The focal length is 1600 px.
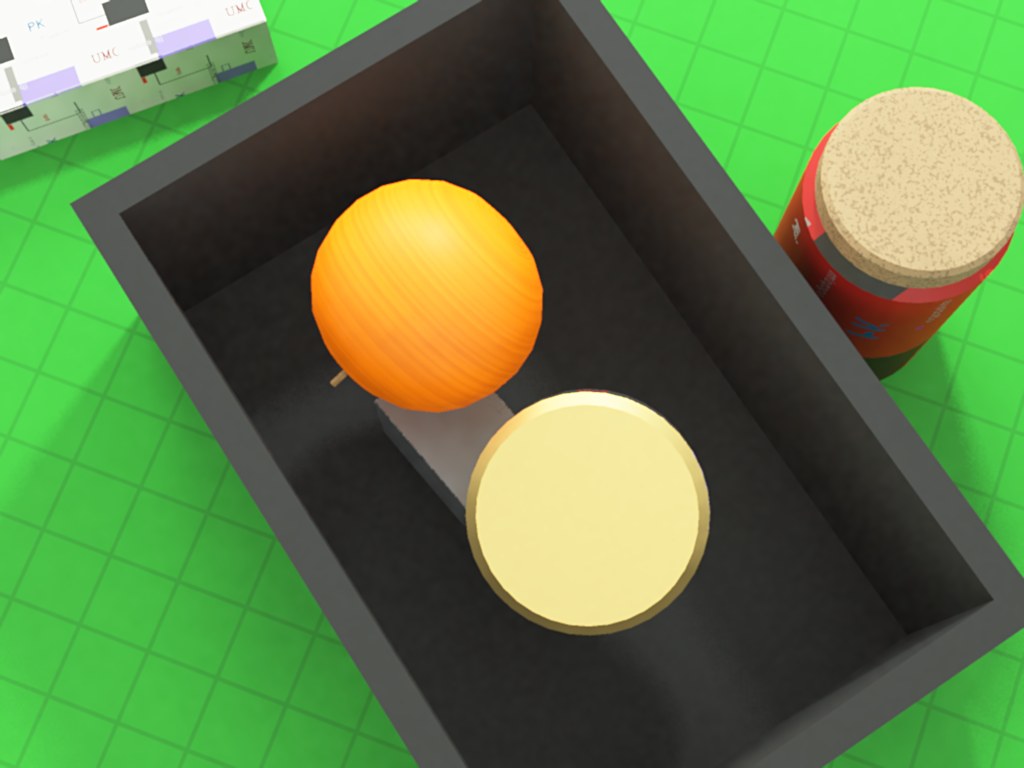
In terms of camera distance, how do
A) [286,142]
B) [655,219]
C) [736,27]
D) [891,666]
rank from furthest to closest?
[736,27] > [655,219] > [286,142] > [891,666]

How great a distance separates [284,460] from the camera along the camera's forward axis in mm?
656

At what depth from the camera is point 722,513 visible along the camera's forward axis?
2.138 feet

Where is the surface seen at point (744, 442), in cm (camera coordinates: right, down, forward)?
(9.6, 2.4, 65.9)

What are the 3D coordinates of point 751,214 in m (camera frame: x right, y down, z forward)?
(0.084, -0.059, 0.560)

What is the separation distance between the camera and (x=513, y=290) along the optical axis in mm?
548

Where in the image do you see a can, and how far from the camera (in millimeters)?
[587, 512], 552 millimeters

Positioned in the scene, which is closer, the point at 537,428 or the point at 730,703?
the point at 537,428

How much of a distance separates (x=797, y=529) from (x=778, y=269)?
5.49 inches

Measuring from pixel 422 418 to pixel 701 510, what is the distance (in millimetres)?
118

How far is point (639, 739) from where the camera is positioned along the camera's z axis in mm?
629

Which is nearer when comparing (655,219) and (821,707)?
(821,707)

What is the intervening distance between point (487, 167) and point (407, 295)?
6.68 inches

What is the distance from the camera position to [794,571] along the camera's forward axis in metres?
0.65

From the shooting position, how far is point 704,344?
0.67 meters

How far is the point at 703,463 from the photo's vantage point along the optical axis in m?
0.66

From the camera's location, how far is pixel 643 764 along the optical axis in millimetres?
626

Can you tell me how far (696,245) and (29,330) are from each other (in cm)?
28.4
